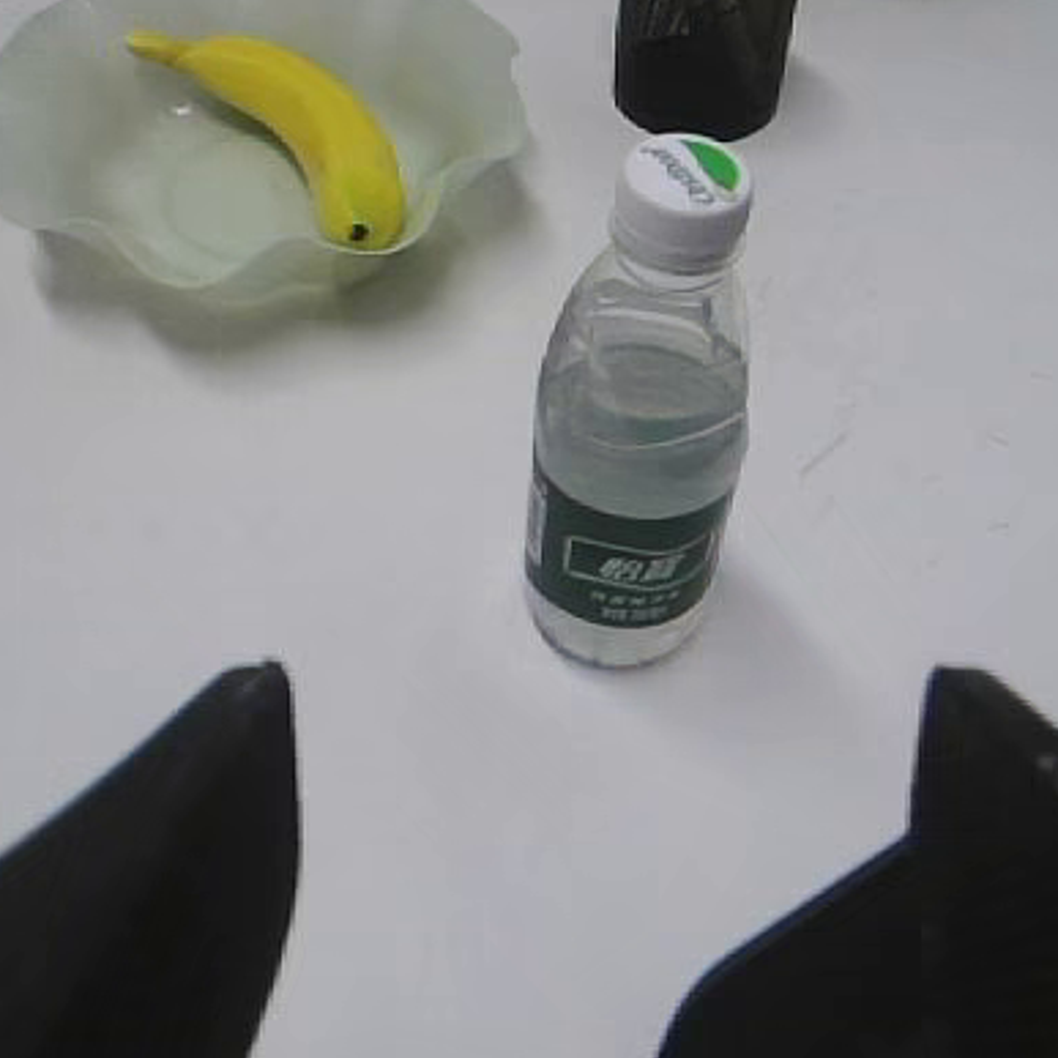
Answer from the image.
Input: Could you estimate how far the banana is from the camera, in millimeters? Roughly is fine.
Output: 505 millimeters, roughly.
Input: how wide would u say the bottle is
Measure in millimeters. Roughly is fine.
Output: 54 millimeters, roughly.
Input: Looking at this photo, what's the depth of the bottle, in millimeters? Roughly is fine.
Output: The camera is 326 millimeters from the bottle.
